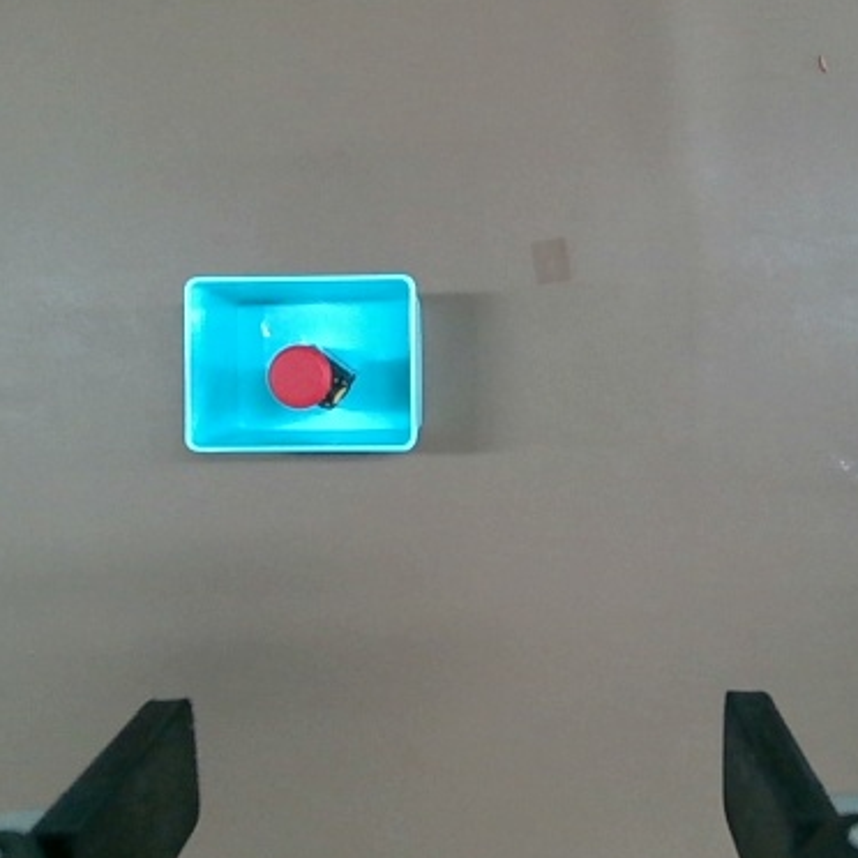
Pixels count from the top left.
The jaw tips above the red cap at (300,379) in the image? No.
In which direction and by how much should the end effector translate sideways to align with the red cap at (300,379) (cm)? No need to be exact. 12 centimeters to the left.
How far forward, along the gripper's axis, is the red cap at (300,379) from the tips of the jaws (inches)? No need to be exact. Approximately 15 inches.
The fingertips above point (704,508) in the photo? No.
